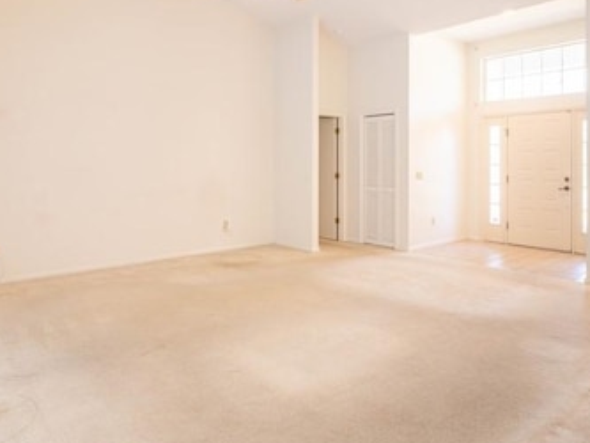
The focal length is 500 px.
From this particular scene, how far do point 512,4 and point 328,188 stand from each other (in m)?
3.81

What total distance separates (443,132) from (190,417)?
6.00 meters

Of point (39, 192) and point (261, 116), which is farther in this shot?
point (261, 116)

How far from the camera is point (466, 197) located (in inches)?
310

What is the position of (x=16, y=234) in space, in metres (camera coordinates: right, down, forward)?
(-2.95, 0.12, 5.39)

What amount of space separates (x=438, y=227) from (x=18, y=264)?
5.48 m

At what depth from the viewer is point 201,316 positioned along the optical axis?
4.15 metres

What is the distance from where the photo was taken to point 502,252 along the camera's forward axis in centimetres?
684

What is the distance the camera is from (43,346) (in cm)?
355

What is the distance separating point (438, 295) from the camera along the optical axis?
4718 millimetres

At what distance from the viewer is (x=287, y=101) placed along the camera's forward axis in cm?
709

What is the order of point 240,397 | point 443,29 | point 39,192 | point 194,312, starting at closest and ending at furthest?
point 240,397, point 194,312, point 39,192, point 443,29

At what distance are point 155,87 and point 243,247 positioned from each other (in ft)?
8.22

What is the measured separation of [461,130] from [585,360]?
514 cm

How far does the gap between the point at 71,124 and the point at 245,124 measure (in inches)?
92.2

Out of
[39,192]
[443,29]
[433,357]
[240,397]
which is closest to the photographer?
[240,397]

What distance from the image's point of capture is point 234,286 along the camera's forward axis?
16.7 feet

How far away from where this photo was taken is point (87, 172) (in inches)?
226

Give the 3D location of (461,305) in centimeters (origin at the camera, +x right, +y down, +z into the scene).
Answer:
(145, 71, 438)

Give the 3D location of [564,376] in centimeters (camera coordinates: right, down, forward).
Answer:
(157, 88, 297)

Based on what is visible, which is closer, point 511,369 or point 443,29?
point 511,369

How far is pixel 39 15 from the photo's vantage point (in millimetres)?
5241

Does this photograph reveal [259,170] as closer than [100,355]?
No
